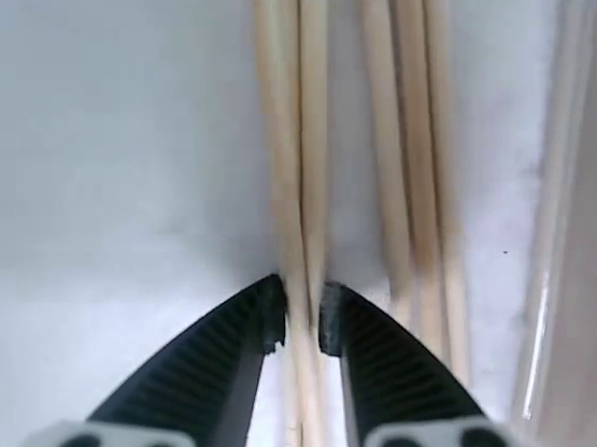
What's the spatial distance between the spot at column 457, row 349 and the counter at column 103, row 173 in mm? Reply in plain English.
112 millimeters
What's the spatial distance between the spot at column 79, row 368 and the spot at column 86, row 279 in mm? Reply in plain English.
31 millimeters
What's the spatial distance between the spot at column 217, row 366 and the spot at column 230, row 317 in mm? Reply in plain English.
16 millimeters
What's the spatial distance between the spot at column 83, row 158 and the spot at column 41, row 54 in mm? Reply in plain English.
27 millimeters
